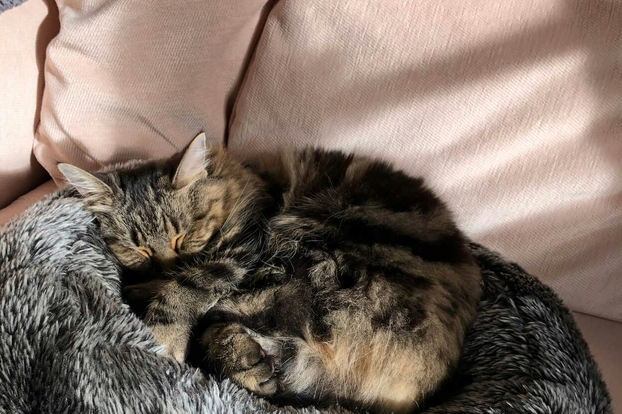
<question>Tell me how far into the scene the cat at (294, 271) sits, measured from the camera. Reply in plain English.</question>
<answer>Roughly 780 mm from the viewpoint.</answer>
